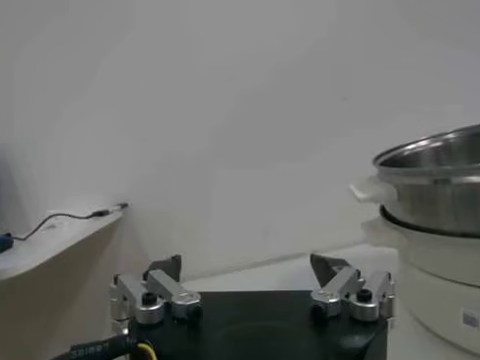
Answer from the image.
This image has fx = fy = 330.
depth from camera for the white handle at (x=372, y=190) The depth is 40.8 cm.
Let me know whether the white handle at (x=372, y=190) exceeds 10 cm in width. No
